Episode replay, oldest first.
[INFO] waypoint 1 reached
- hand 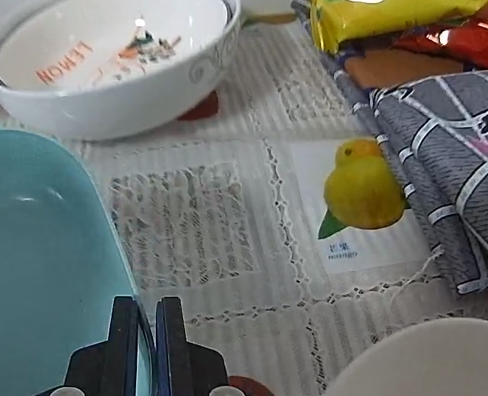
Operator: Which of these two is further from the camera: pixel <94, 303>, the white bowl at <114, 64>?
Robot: white bowl at <114, 64>
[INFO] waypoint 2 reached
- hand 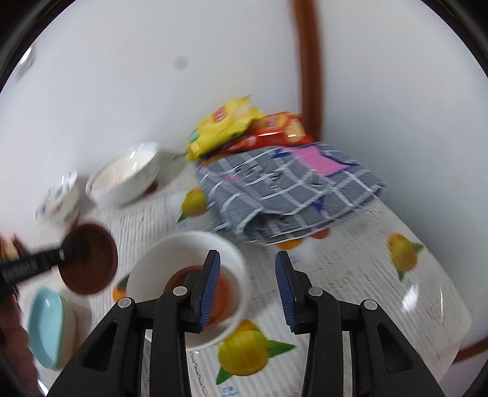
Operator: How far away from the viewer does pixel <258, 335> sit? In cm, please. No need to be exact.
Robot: 16
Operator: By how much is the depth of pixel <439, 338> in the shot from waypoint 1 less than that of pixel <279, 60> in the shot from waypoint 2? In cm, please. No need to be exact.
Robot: 25
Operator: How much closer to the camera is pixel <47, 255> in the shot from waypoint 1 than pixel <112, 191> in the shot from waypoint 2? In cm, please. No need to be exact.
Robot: 13
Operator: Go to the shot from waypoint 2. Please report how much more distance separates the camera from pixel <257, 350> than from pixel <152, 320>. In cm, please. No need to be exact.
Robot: 9
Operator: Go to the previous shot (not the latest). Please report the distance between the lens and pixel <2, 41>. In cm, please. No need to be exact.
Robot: 30
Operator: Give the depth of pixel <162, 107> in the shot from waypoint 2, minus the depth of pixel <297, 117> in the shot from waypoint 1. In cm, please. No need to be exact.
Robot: 8
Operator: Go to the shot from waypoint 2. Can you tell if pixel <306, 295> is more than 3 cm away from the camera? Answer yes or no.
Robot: Yes.
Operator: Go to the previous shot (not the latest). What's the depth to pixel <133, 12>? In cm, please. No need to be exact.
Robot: 36
